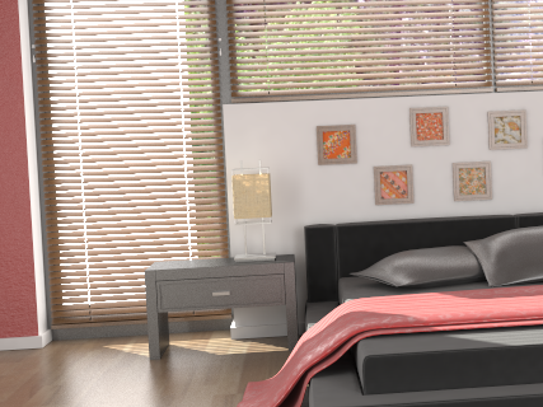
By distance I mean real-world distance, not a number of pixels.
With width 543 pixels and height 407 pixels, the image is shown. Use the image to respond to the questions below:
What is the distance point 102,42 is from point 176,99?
1.60ft

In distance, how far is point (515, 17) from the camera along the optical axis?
19.8 feet

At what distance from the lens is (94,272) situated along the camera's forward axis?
6.14m

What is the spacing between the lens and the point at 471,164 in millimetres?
5776

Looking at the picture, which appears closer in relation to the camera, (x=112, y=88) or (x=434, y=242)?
(x=434, y=242)

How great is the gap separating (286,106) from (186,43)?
686 mm

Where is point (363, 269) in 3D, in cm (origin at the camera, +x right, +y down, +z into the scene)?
(46, 33, 564)

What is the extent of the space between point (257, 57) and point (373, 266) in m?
1.50

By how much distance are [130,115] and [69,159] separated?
0.39 metres

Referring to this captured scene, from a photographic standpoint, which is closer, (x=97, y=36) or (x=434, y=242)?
(x=434, y=242)

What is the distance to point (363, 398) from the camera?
349 centimetres

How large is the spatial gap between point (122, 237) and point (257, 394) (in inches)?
77.0

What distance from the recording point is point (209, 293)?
5410 millimetres

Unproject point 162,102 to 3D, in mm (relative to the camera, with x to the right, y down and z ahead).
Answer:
(-573, -537, 6095)

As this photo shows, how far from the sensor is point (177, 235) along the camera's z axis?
6.11m

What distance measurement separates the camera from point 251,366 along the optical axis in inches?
200

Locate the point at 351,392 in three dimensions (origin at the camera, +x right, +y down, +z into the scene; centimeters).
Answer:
(25, 60, 359)

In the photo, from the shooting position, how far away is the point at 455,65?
19.8ft

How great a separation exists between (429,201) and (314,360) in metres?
2.10

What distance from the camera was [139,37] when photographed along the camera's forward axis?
19.9 ft
